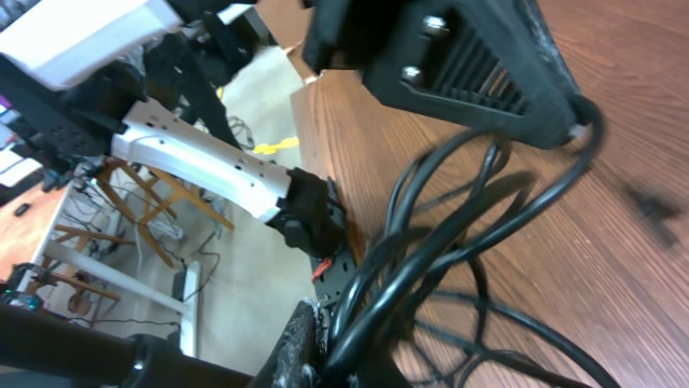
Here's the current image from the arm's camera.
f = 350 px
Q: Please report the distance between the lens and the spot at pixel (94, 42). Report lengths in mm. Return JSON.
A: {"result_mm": 258}
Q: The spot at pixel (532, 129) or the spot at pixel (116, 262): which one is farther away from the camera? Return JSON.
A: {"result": "spot at pixel (116, 262)"}
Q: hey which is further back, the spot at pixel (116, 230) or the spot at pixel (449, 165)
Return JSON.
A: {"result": "spot at pixel (116, 230)"}
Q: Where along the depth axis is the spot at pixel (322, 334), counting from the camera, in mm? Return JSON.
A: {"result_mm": 74}
